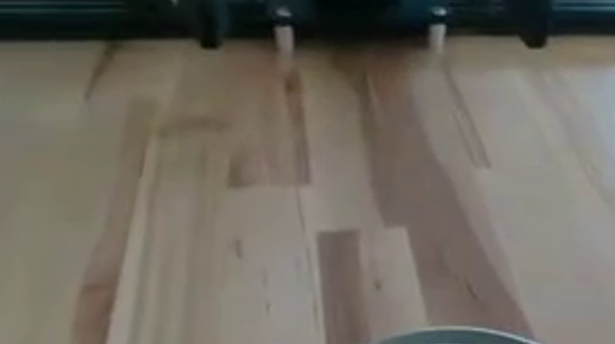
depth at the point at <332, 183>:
39.5 cm
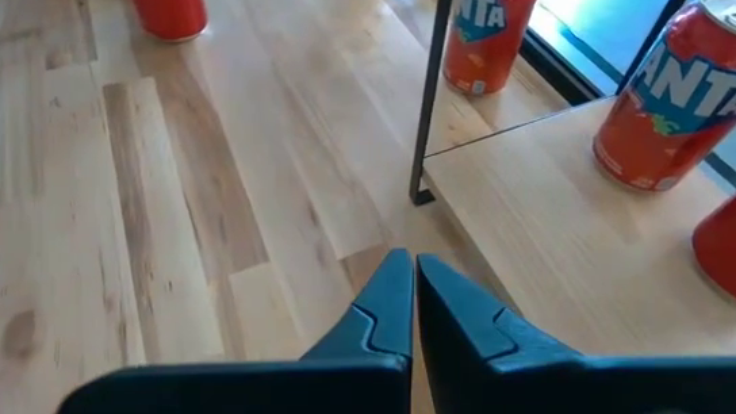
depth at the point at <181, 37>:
44.0 cm
